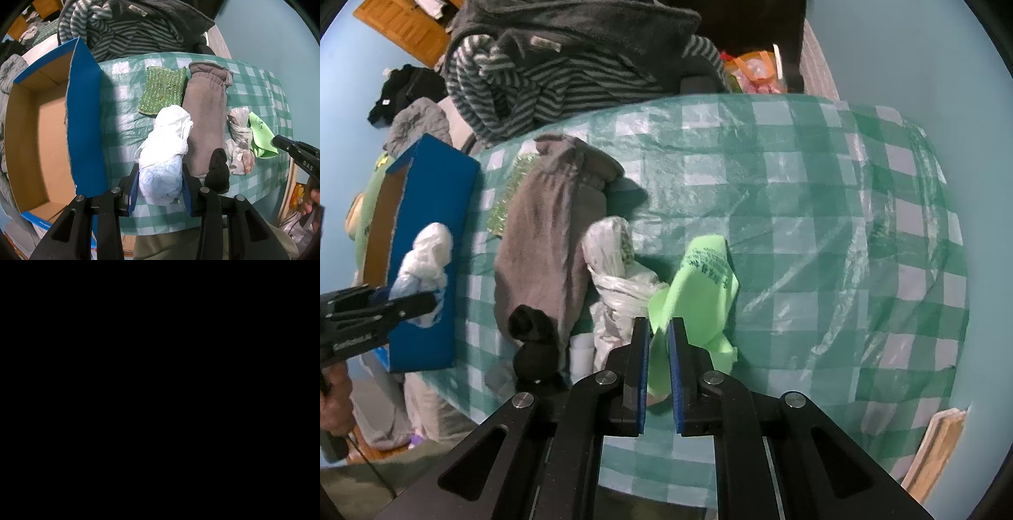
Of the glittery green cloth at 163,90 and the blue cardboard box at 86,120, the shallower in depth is the blue cardboard box.
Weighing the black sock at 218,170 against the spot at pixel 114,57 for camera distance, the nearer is the black sock at 218,170.
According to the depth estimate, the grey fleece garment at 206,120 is 189mm from the camera.
